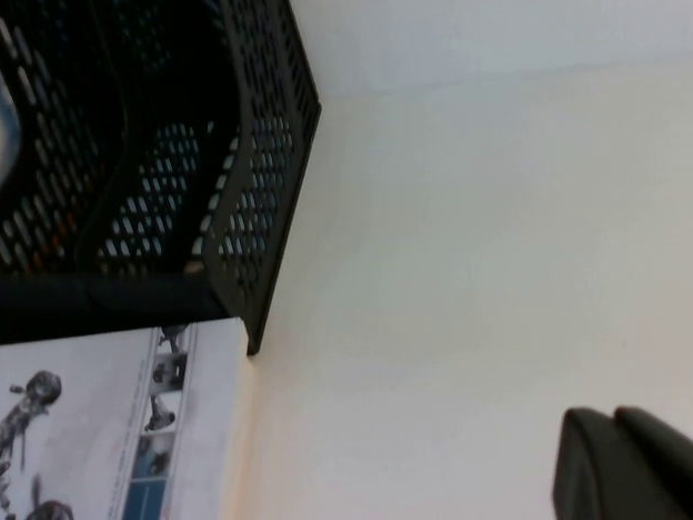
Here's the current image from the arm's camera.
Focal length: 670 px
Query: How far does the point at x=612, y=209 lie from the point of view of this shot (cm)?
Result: approximately 46.5 centimetres
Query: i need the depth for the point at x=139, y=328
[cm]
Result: approximately 43.2 centimetres
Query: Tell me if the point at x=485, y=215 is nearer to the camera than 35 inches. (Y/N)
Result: Y
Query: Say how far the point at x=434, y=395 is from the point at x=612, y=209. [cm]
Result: approximately 18.4 centimetres
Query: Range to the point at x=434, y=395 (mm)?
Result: approximately 402 millimetres
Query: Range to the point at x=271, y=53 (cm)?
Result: approximately 49.6 centimetres
